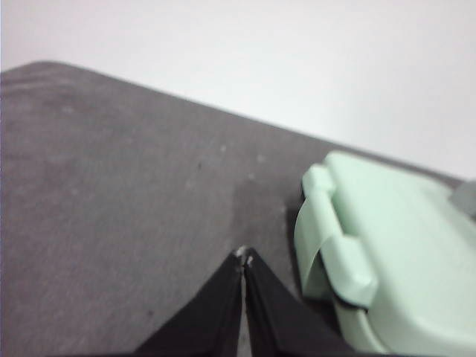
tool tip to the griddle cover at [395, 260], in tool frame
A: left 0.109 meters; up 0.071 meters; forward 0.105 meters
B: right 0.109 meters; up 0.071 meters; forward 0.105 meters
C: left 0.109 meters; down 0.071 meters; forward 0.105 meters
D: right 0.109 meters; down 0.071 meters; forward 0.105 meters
D: right 0.109 meters; down 0.071 meters; forward 0.105 meters
